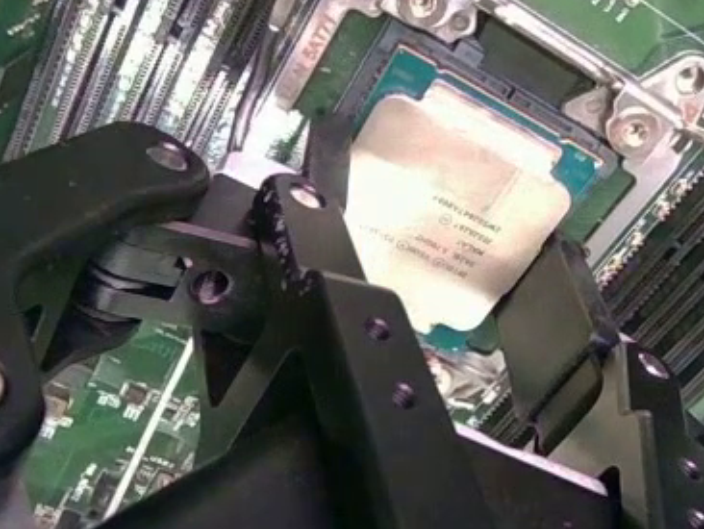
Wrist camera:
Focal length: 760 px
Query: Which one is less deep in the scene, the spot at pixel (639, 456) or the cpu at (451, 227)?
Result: the spot at pixel (639, 456)
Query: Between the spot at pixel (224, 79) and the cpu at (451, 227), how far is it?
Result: 5.2 cm
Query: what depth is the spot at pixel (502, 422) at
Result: 18.5 cm
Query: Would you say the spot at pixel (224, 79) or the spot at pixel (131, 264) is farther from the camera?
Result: the spot at pixel (224, 79)
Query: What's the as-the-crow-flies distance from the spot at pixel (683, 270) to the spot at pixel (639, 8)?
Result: 5.8 cm
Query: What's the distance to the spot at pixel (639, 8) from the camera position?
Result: 13.3 cm
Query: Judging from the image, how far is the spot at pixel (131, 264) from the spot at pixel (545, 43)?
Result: 7.7 cm
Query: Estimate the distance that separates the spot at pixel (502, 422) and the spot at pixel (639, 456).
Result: 9.4 cm
